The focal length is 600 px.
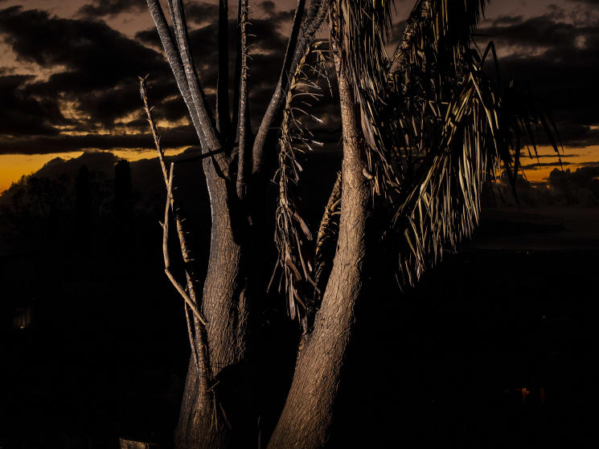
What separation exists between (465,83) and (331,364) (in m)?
2.55

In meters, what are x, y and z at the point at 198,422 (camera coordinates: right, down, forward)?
(-0.96, 1.89, 5.76)

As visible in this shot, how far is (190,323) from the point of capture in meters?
5.95

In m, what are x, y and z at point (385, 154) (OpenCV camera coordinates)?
(0.69, -0.56, 4.79)

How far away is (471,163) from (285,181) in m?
1.86

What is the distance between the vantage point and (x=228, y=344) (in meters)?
5.82

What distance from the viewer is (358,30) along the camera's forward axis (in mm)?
4464

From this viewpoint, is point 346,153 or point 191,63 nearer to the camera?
point 346,153

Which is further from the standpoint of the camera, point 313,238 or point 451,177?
point 313,238

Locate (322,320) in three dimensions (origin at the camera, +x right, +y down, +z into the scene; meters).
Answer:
(0.21, 0.85, 5.27)

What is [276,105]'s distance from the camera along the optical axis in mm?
5890

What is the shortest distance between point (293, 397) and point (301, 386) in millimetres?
146

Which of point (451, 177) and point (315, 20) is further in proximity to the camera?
point (315, 20)

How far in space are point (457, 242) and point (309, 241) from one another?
1.53 m

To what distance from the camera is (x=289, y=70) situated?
590 cm

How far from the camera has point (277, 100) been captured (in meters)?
5.87

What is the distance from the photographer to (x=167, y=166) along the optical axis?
5818mm

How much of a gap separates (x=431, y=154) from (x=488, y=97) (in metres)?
0.65

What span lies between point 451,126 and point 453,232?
841 mm

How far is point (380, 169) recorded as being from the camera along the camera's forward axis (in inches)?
194

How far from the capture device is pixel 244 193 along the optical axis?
6012 mm
